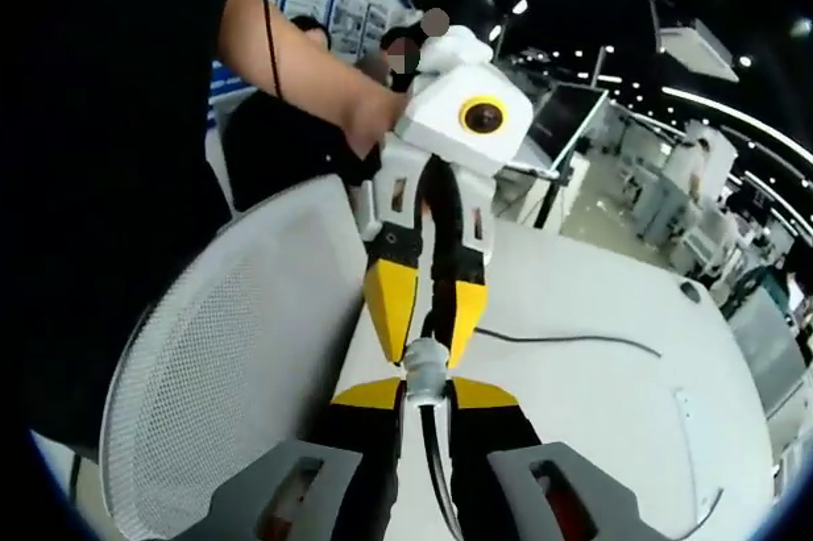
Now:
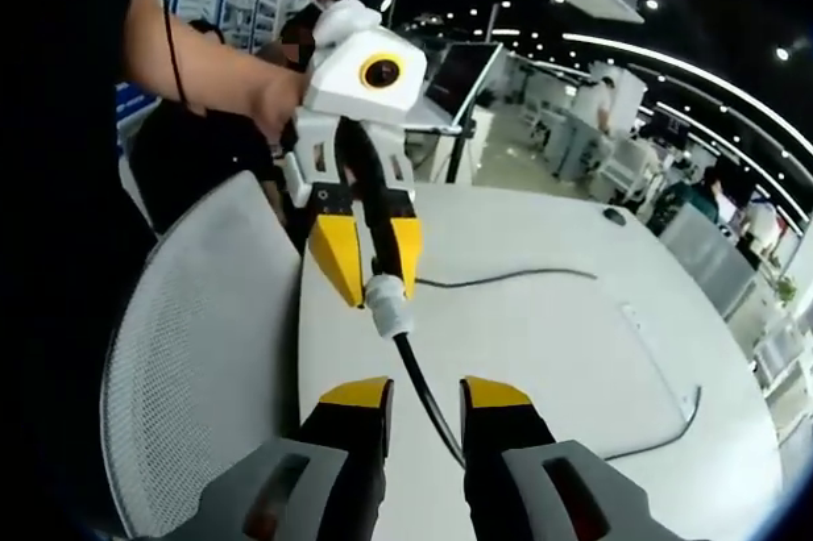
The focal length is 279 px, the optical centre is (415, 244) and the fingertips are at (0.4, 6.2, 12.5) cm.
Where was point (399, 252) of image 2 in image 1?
[456, 317]
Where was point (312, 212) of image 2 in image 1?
[375, 253]
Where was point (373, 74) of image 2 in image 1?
[473, 116]
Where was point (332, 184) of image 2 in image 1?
[404, 229]
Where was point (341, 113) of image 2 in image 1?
[433, 151]
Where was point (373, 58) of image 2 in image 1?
[476, 99]
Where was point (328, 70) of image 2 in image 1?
[425, 101]
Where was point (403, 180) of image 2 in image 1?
[481, 240]
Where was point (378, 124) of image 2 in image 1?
[469, 171]
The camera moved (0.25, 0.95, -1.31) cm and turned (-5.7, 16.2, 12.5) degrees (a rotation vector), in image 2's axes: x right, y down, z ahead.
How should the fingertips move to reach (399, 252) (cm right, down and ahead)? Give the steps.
Match in image 1: (456, 317)
Lens distortion: too large to triangulate
Depth: about 15.7 cm
Right of the camera = (x - centre x) * depth / focal length = (399 - 415) * 15.7 / 279 = -0.9 cm
Down from the camera = (y - centre y) * depth / focal length = (252 - 244) * 15.7 / 279 = 0.5 cm
Offset = (right, down, depth) - fingertips = (-0.9, 0.5, 15.7) - (0.4, 6.2, 12.5) = (-1.3, -5.7, 3.2) cm
Would closing now pinch that exact spot? no
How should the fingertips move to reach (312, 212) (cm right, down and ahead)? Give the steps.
Match in image 1: (375, 253)
Lens distortion: too large to triangulate
Depth: about 14.6 cm
Right of the camera: about -5.7 cm
Down from the camera: about -1.8 cm
Offset = (right, down, depth) - fingertips = (-5.7, -1.8, 14.6) - (0.4, 6.2, 12.5) = (-6.1, -8.0, 2.1) cm
Would closing now pinch that exact spot? no
